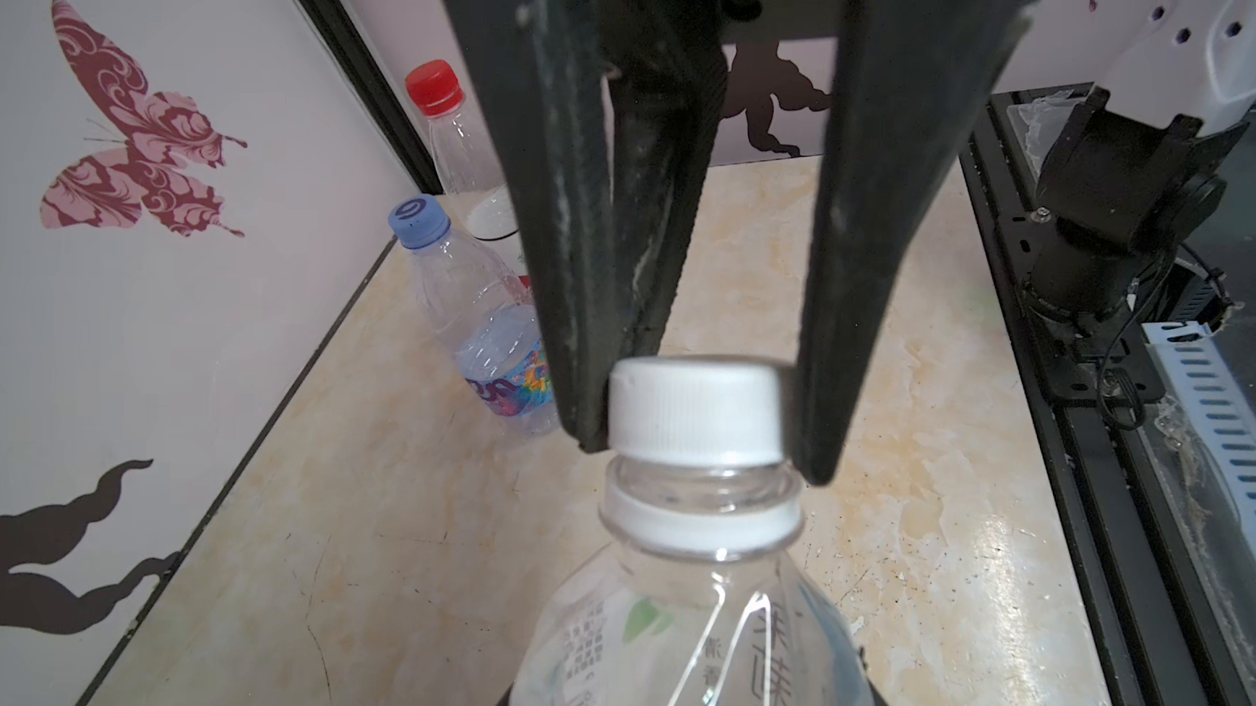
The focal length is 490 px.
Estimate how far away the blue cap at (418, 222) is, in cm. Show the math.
Actual size: about 3.2 cm
Edge pixels: (394, 235), (443, 210)
Apparent size = sqrt((443 - 394)^2 + (235 - 210)^2) = 55 px
Depth = focal length * actual size / apparent size = 490 * 3.2 / 55 = 28.5 cm
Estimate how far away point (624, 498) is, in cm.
7.2
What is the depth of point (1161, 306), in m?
0.38
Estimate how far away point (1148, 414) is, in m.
0.34
